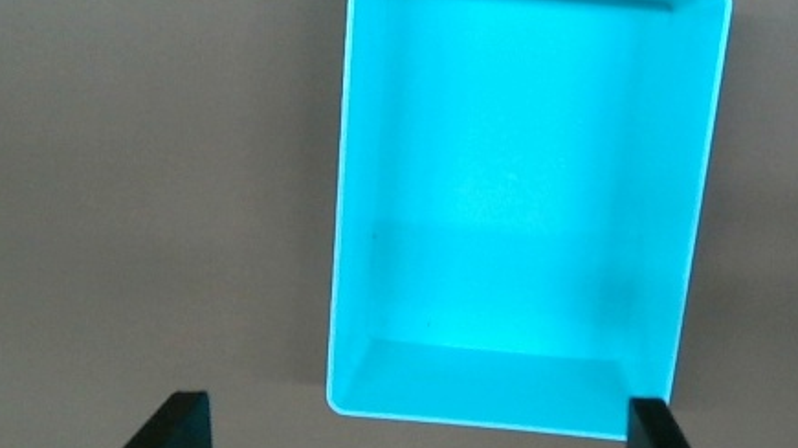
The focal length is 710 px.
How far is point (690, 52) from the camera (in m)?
0.490
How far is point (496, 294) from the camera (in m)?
0.581
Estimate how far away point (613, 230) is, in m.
0.569
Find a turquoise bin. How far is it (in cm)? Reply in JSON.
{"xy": [531, 103], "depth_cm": 55.3}
